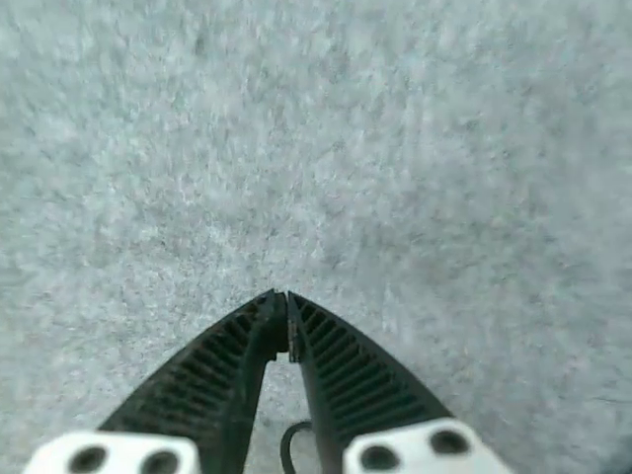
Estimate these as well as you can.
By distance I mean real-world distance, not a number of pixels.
[request] How far is the point at (253, 56) to the point at (469, 328)?
[reply] 14.5 cm
[request] Please tell me the depth of the point at (219, 377) as seen from the camera.
[reply] 9.3 cm
[request] What's the z-distance of the point at (280, 369) from the camera?
[reply] 18.8 cm
